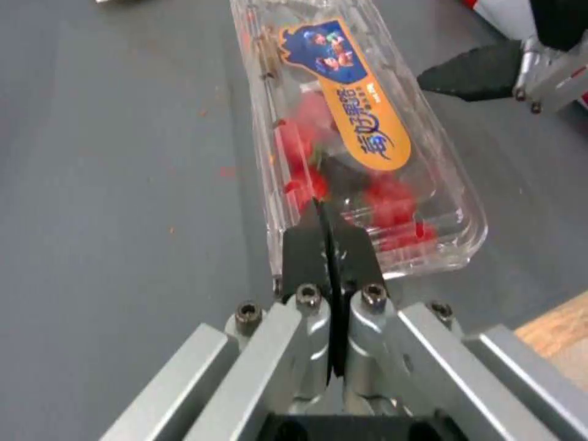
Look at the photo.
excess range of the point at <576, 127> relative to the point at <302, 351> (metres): 0.151
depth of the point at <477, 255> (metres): 0.173
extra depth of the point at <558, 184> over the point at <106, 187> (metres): 0.031
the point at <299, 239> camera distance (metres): 0.116
